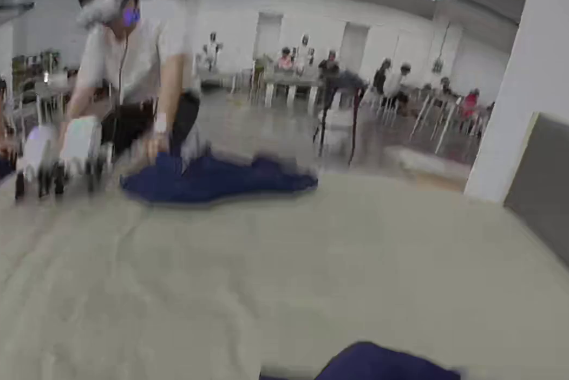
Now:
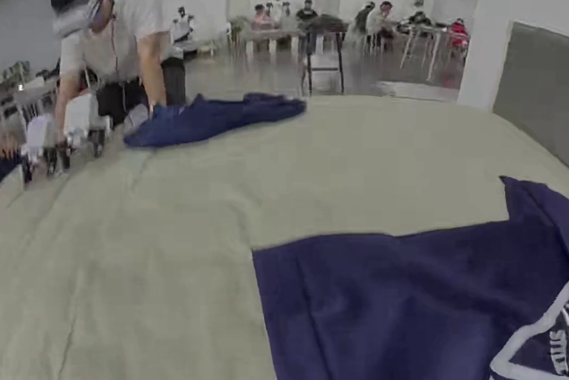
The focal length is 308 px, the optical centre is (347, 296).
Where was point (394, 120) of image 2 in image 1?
[406, 211]
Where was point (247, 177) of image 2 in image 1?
[243, 270]
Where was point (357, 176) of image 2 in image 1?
[362, 288]
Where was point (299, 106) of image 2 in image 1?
[310, 181]
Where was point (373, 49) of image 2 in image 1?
[387, 111]
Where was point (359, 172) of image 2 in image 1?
[365, 282]
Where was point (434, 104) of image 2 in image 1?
[444, 189]
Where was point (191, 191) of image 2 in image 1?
[180, 275]
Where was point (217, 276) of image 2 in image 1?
out of view
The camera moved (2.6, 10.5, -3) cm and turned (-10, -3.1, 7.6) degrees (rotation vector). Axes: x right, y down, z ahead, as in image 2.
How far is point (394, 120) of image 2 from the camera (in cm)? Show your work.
Match in image 1: (406, 211)
Lens distortion: too large to triangulate
Depth by eye: about 73.9 cm
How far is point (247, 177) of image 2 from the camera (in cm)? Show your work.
Match in image 1: (243, 270)
Lens distortion: too large to triangulate
Depth by eye: about 49.3 cm
